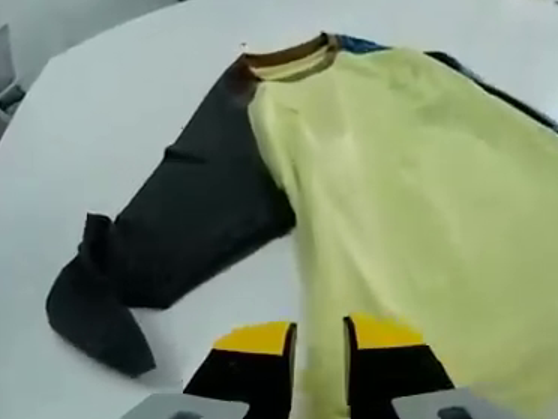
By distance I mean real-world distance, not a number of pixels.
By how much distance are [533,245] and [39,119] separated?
670 mm

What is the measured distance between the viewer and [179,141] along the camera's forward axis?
0.29 meters

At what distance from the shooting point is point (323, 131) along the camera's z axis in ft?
0.78

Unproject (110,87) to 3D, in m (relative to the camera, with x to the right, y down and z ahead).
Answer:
(-0.275, -0.184, 0.431)

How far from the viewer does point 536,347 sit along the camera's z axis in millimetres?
126

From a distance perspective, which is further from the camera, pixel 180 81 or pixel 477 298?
pixel 180 81

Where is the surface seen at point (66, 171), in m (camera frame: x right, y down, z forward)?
(-0.243, -0.035, 0.303)

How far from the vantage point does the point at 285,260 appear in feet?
0.66

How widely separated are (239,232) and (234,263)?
0.070 ft

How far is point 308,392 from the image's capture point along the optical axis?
14.4 centimetres

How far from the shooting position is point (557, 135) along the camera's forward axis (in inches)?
8.17

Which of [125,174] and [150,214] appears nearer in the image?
[150,214]

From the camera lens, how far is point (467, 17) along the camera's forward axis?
0.47 metres

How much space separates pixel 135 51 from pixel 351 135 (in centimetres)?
51.7

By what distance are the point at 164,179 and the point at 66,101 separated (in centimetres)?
36.5

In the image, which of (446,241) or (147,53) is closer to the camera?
(446,241)

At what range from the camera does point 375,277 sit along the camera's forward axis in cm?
17.2

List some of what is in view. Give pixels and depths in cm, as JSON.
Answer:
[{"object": "garment", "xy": [453, 223], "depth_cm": 19.0}, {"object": "white table", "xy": [108, 117], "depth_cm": 36.5}]
